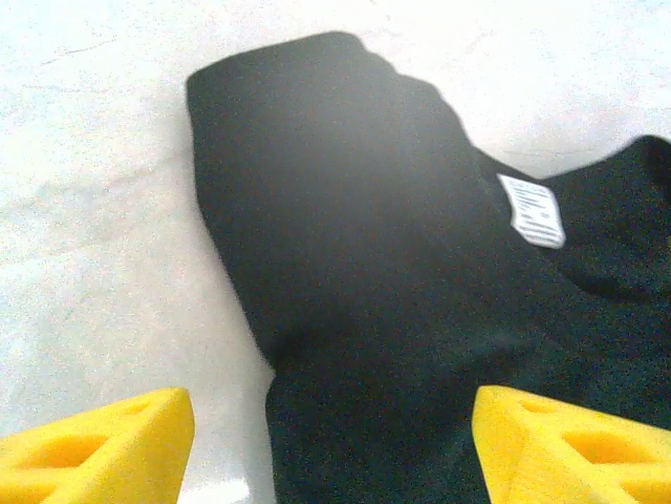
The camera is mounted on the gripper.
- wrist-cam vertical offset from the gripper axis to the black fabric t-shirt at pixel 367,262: 9 millimetres up
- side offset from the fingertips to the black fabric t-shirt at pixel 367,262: 12 millimetres to the right
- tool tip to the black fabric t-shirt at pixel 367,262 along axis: 55 millimetres
